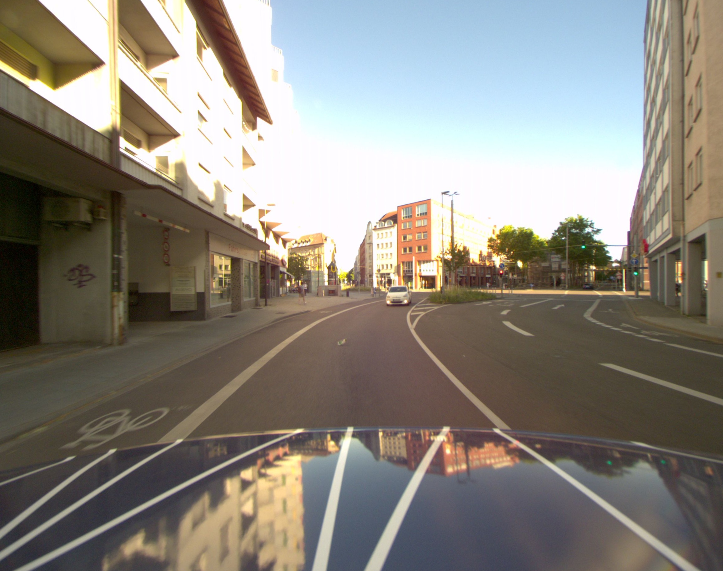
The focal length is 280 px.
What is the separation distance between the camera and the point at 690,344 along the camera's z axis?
345 inches

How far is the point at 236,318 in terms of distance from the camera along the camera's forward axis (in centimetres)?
1348

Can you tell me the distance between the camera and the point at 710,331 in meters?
9.95

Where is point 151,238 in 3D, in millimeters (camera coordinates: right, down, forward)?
(-8517, -1909, 11186)

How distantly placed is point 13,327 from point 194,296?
5.50 meters

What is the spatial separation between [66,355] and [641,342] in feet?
49.2

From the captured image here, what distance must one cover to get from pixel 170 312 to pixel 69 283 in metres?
4.67

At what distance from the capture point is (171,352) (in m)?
6.98

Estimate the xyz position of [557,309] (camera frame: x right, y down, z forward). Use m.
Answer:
(12.29, 1.53, 18.35)

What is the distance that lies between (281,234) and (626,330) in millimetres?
27834

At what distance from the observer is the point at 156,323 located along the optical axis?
1122 centimetres

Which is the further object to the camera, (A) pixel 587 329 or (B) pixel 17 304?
(A) pixel 587 329

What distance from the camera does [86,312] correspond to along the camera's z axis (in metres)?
6.46

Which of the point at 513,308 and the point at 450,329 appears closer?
the point at 450,329

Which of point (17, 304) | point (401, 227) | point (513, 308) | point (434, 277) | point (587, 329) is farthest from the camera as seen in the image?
point (434, 277)

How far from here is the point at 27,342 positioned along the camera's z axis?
6.06m

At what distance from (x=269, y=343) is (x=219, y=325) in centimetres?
409

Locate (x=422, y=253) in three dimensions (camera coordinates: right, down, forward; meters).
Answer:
(15.21, -8.12, 71.77)

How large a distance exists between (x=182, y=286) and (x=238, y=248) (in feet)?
14.9

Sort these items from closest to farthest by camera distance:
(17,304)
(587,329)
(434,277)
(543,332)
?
(17,304) → (543,332) → (587,329) → (434,277)

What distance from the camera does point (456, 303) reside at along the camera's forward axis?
72.1 ft

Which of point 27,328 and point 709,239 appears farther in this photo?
point 709,239

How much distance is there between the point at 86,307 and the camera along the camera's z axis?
647 cm
